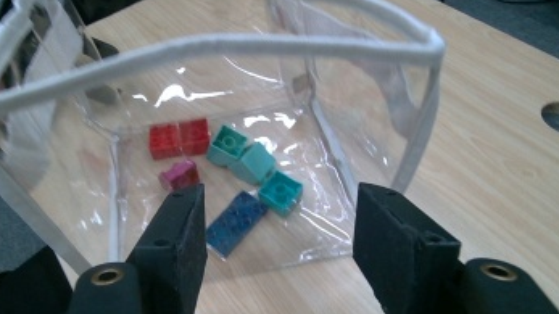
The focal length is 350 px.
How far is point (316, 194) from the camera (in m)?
0.352
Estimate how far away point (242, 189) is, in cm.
36.1
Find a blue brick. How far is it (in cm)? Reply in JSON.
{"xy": [244, 213], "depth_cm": 33.4}
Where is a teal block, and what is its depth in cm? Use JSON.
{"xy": [253, 165], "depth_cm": 34.7}
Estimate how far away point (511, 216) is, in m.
0.326
